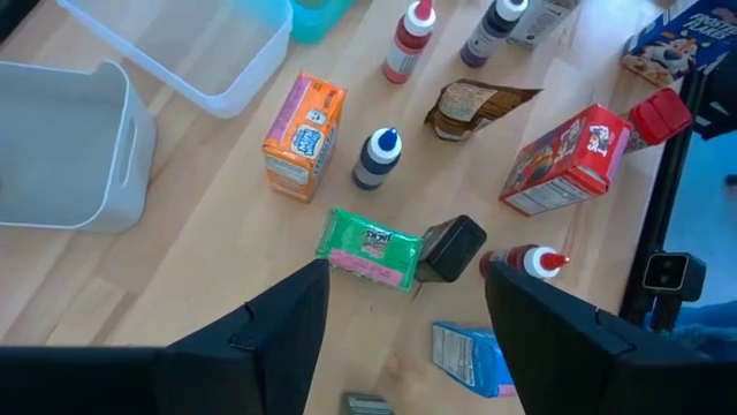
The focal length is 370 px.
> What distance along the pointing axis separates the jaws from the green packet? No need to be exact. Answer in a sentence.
Projected onto the approach axis, the distance from the fingertips to the green packet comes to 14 cm.
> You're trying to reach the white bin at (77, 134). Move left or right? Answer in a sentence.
For alignment with the white bin at (77, 134), the direction of travel is left.
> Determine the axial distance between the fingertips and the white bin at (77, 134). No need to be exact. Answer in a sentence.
The forward offset of the white bin at (77, 134) from the gripper's fingertips along the tool axis is 26 cm.
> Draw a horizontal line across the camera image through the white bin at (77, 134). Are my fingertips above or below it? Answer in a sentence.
In the camera image, the fingertips are below the white bin at (77, 134).
